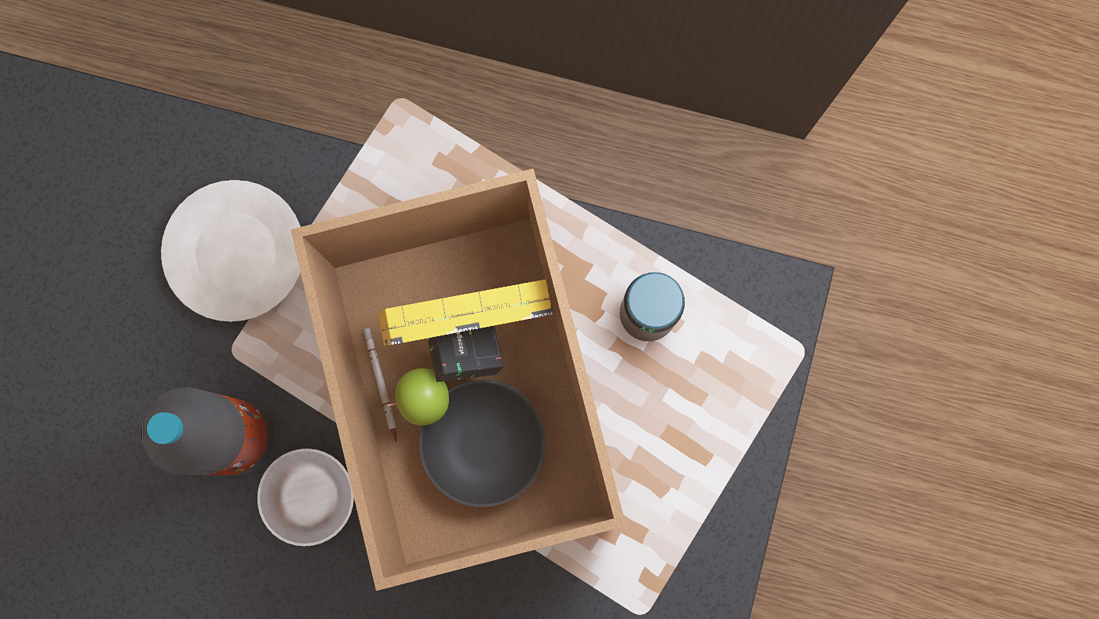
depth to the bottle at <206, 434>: 4 feet
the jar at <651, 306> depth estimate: 5 feet
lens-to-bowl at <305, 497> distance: 5 feet
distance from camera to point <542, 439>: 5 feet
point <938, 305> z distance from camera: 8 feet
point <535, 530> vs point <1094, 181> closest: Point <535, 530>
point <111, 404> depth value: 5 feet
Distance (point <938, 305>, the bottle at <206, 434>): 5 feet
